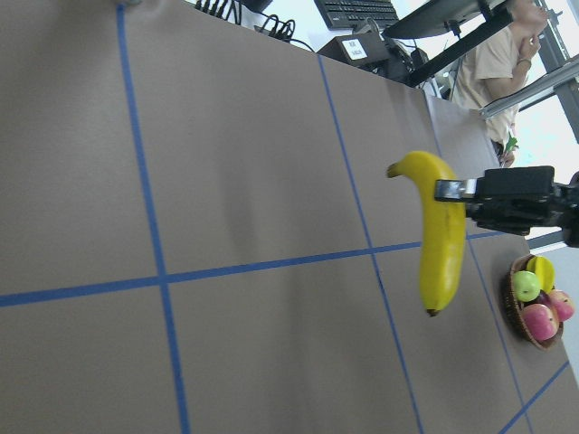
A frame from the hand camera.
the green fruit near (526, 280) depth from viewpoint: 94.2 cm
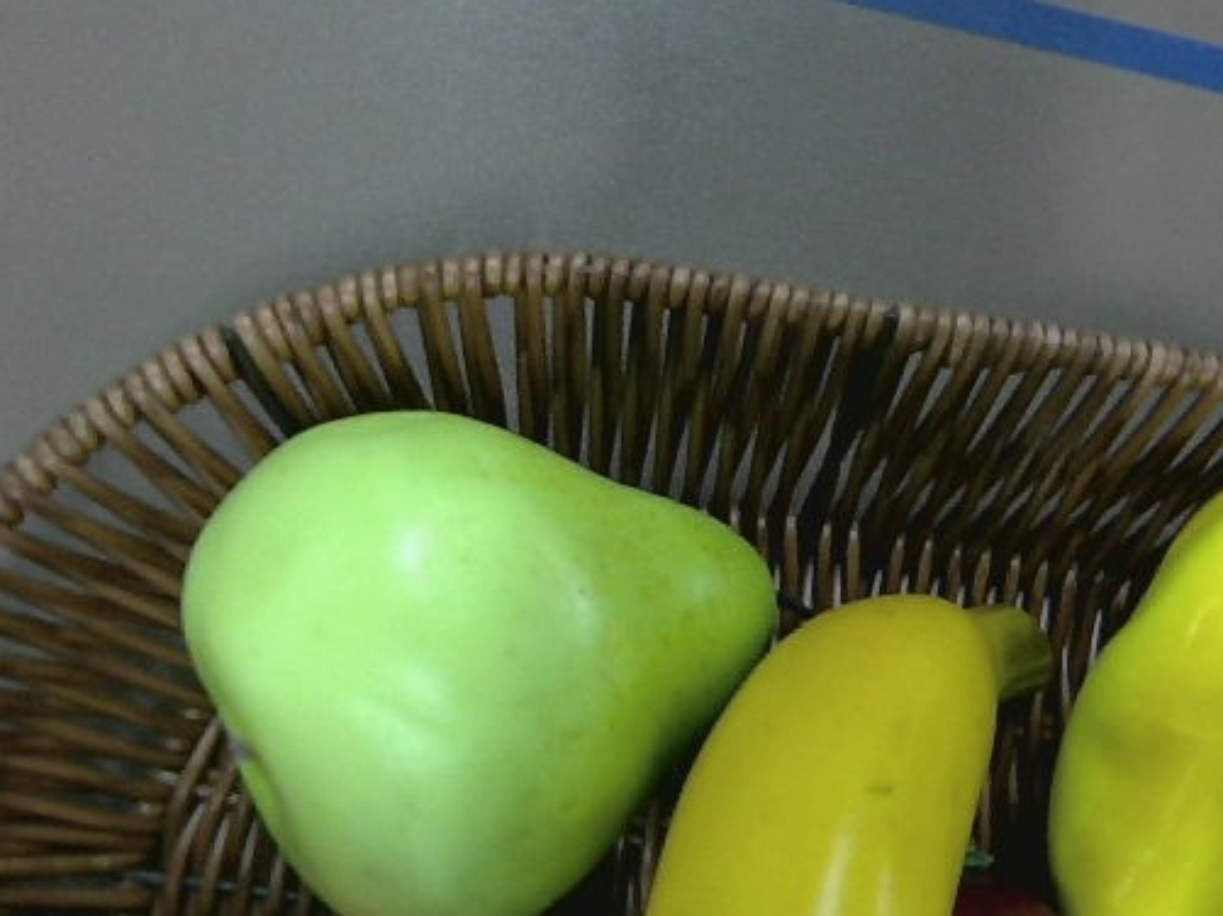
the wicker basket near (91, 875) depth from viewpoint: 18.8 cm
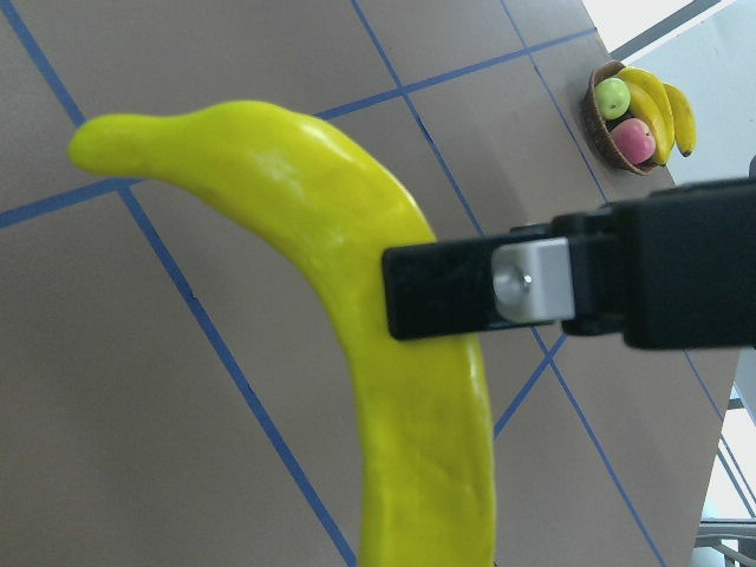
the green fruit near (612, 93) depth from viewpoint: 102.1 cm
